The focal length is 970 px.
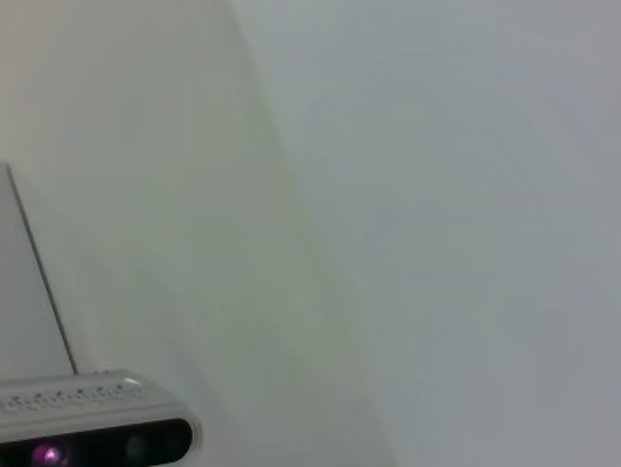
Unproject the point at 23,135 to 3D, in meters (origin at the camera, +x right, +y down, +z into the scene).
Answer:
(-0.469, -0.159, 1.597)

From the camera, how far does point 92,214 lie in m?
1.423

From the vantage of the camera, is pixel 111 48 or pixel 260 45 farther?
pixel 111 48

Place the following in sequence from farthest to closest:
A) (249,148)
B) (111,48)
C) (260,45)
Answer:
1. (111,48)
2. (249,148)
3. (260,45)

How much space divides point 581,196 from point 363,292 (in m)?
0.249

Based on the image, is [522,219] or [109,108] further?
[109,108]

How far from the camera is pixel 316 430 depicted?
3.342ft

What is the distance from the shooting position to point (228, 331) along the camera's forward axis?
3.752 feet

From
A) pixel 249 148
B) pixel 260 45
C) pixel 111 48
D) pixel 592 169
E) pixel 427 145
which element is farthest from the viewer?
pixel 111 48

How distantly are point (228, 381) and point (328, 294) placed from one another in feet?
0.914

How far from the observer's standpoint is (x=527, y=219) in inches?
23.73

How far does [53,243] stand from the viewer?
1590 mm

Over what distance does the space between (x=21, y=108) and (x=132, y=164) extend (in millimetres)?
400

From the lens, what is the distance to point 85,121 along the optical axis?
137.2cm

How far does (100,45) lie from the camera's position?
1272 mm

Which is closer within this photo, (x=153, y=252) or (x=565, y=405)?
(x=565, y=405)

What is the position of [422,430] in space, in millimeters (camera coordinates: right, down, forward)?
(87, 153, 748)

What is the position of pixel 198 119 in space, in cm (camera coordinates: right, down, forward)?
(-12.5, -12.7, 109.2)

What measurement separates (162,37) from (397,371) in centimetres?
54.3

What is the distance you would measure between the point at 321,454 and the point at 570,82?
0.582m

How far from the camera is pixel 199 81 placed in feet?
3.507

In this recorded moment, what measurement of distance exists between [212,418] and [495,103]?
0.740m

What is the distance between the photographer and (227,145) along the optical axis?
1053mm
